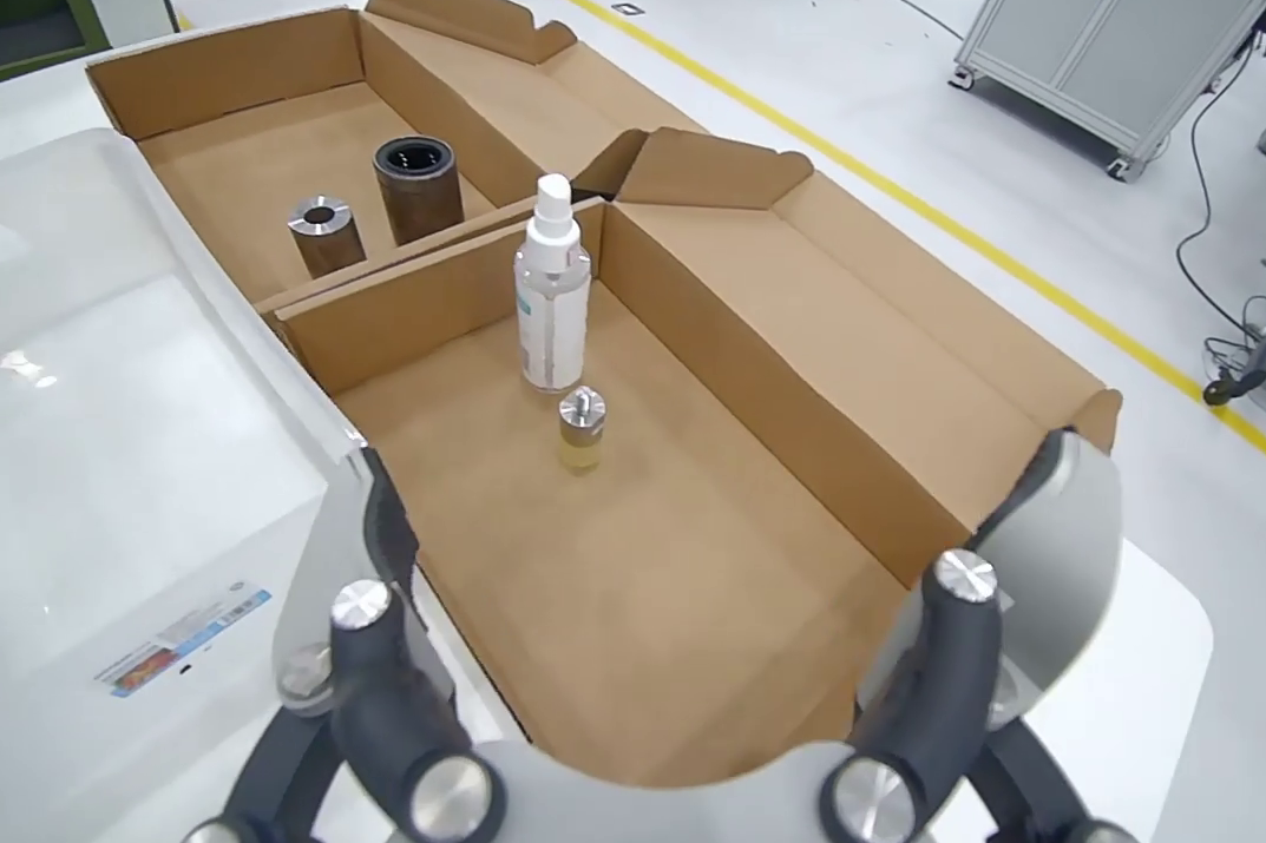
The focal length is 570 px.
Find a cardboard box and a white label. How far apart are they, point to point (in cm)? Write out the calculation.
Cardboard box: at (820, 404), depth ≈ 32.7 cm
White label: at (552, 327), depth ≈ 32.2 cm
Offset across the image ≈ 16.0 cm
Depth offset = 32.7 - 32.2 = 0.5 cm
Total distance = √(offset across the image² + depth offset²) = √(16.0² + 0.5²) = 16.0 cm
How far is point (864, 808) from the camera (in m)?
0.06
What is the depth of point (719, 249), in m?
0.40
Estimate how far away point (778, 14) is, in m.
2.77
